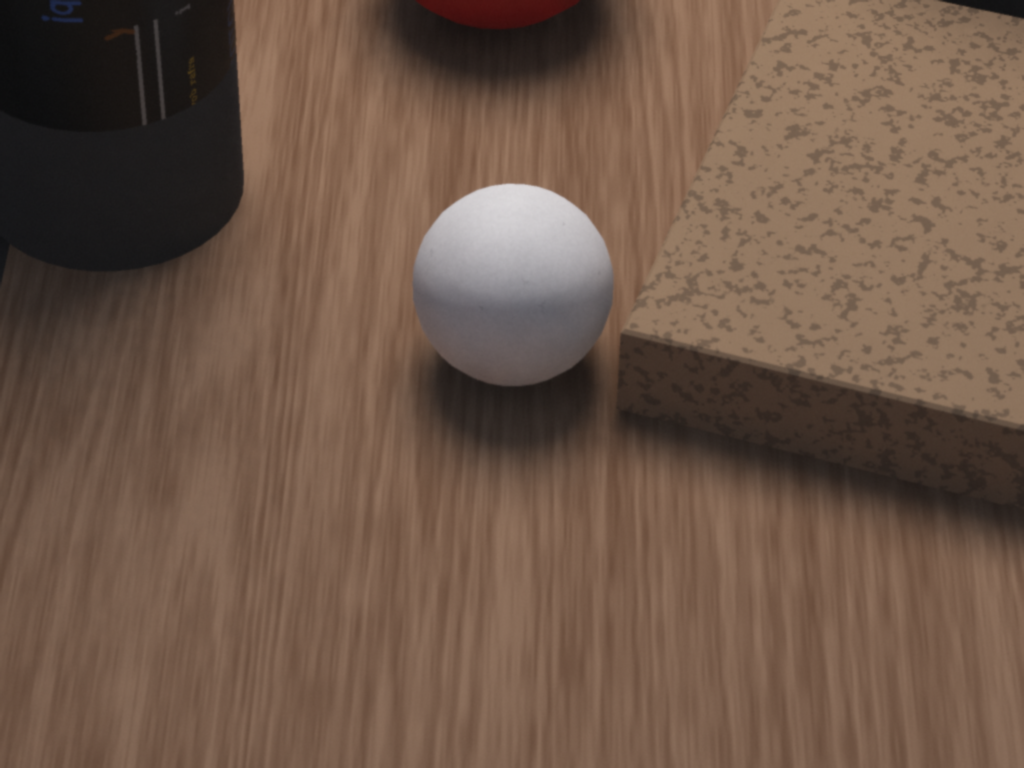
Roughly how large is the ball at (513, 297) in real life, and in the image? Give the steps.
True size ≈ 4.2 cm
Opposite edges: (513, 184), (513, 385)
Size in pixels = 385 − 184 = 201 px
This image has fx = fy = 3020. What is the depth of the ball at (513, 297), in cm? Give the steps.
Distance from the camera = focal length × true size ÷ size in pixels = 3020 × 4.2 ÷ 201 = 63.1 cm
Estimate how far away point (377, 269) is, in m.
0.678
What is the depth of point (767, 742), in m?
0.580
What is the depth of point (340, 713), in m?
0.584
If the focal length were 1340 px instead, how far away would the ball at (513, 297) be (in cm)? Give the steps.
Distance from the camera = focal length × true size ÷ size in pixels = 1340 × 4.2 ÷ 201 = 28.0 cm
